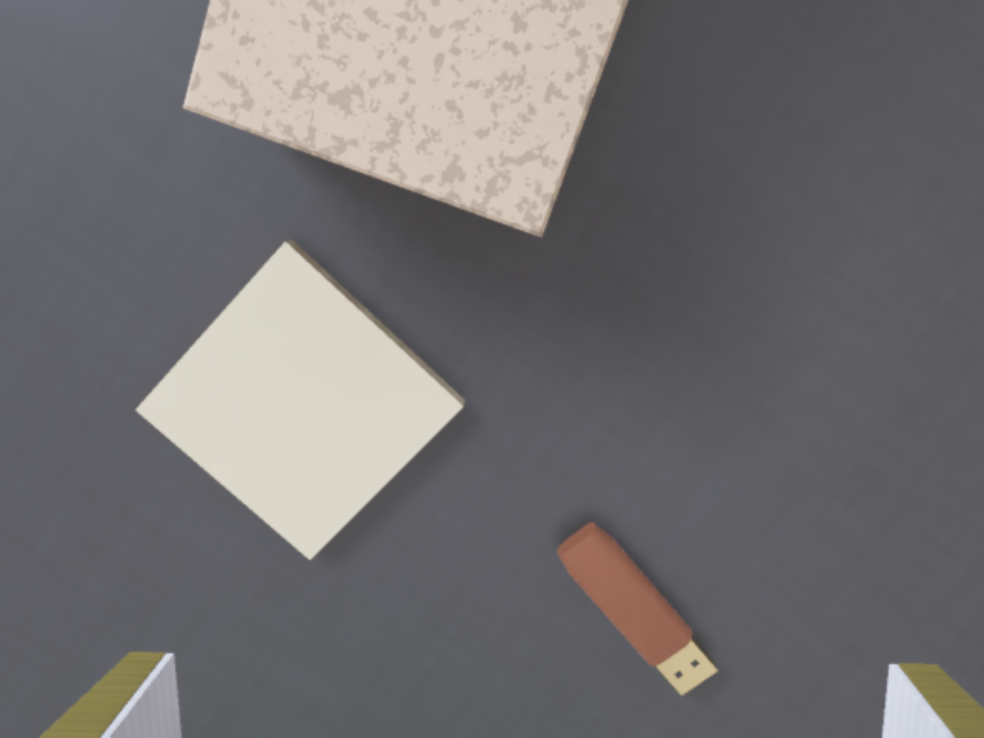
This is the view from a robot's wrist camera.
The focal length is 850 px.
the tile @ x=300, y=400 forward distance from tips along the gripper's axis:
10.2 cm
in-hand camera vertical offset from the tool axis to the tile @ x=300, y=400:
1.9 cm up
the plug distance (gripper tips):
11.1 cm
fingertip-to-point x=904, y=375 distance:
14.5 cm
